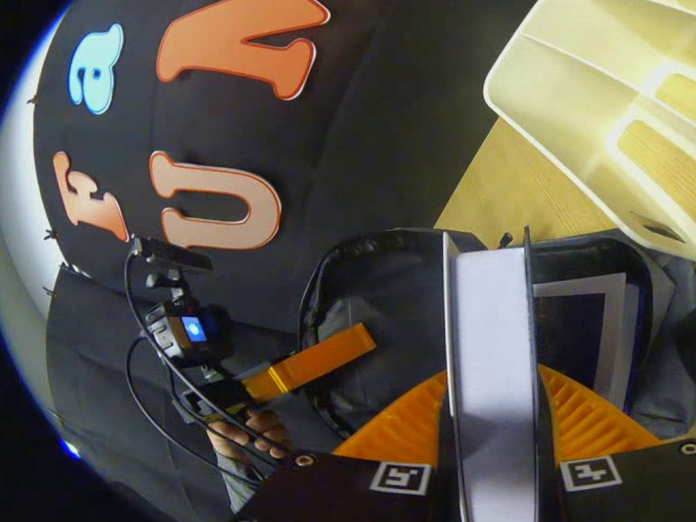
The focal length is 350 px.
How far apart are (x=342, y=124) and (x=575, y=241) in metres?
0.457

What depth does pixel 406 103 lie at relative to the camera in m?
0.547

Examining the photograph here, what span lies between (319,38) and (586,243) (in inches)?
19.84

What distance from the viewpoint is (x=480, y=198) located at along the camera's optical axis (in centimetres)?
61.5

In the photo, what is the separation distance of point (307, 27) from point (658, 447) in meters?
0.602

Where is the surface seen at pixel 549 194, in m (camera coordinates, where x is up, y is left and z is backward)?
(0.109, -0.282, -0.412)

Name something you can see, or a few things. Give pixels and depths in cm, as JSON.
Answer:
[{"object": "book", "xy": [491, 375], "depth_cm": 11.6}, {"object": "bookshelf", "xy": [682, 67], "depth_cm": 17.0}, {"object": "schoolbag", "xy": [395, 312], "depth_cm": 25.9}]

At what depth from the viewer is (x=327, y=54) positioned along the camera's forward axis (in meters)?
0.456

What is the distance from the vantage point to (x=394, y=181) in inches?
27.74

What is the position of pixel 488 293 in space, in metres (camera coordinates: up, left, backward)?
(-0.016, -0.055, -0.126)

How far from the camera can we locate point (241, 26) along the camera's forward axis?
0.395 meters

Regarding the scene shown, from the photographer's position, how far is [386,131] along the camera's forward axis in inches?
23.45

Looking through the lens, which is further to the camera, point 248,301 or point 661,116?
point 248,301

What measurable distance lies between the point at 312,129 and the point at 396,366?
0.491 meters

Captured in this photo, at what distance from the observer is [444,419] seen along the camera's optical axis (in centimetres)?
10.6

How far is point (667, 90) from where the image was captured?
199mm

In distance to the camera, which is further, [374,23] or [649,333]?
[374,23]

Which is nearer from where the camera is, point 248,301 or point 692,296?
point 692,296
